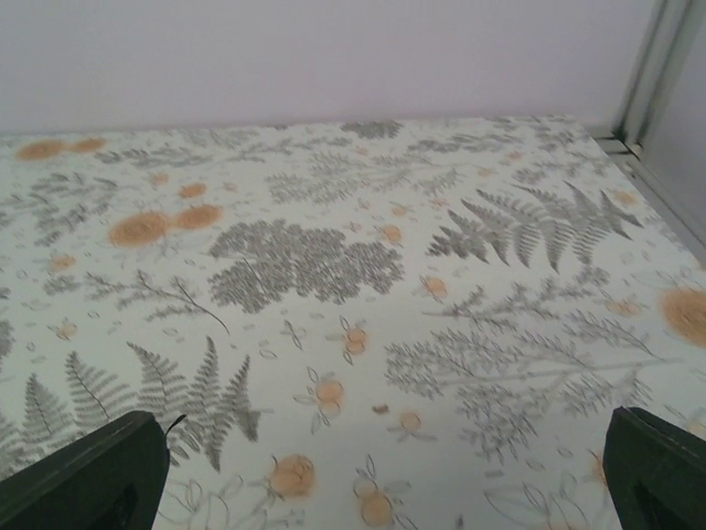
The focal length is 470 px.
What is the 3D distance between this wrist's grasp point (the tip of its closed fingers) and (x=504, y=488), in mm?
126

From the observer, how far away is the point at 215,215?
35.1 cm

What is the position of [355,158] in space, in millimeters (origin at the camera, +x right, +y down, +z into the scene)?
(3, -91, 407)

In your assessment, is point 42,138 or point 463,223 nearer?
point 463,223

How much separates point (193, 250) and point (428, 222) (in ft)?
0.530

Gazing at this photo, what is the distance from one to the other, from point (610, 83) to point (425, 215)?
0.265m

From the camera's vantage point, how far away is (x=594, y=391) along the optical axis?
0.735 feet

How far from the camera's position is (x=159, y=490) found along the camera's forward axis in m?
0.099

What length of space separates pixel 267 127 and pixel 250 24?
89 millimetres

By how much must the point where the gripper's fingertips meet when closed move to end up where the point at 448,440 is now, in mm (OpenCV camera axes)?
(36, 44, 115)

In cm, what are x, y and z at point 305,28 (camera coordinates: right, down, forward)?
(-4.0, -20.2, 40.8)

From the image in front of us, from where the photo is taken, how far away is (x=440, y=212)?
0.342 m

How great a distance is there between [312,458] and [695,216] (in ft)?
1.211

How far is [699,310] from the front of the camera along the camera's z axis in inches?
10.22

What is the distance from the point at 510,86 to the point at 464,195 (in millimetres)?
161

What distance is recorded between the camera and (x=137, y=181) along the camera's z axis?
0.391 m

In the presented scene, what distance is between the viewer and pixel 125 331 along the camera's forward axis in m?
0.270

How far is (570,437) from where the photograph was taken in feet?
0.677

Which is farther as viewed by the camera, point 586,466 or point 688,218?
point 688,218

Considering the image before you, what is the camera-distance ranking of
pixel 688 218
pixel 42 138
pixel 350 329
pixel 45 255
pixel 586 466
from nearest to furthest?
pixel 586 466 → pixel 350 329 → pixel 45 255 → pixel 688 218 → pixel 42 138

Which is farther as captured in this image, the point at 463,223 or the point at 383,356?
the point at 463,223

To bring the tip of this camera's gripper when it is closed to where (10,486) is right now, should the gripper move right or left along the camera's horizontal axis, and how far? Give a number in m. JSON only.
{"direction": "left", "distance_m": 0.054}

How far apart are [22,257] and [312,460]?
25.0cm

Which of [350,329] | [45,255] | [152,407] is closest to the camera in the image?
[152,407]

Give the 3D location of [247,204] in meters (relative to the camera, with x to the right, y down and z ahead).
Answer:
(-0.078, -0.045, 0.360)

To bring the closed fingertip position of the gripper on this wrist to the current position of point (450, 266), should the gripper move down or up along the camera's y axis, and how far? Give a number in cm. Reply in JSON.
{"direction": "up", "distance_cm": 3.4}

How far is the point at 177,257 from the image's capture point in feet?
1.040
